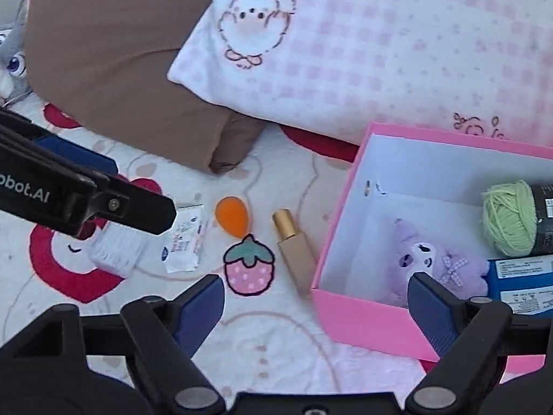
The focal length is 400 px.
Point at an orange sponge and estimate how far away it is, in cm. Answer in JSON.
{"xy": [233, 216], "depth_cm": 47.1}
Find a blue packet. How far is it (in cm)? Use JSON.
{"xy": [541, 287], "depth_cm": 35.7}
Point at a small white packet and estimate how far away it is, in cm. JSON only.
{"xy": [184, 241], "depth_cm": 46.4}
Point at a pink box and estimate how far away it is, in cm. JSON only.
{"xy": [363, 319], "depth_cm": 31.4}
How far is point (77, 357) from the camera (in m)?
0.062
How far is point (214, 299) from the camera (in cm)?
12.1
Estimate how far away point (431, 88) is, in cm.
46.3
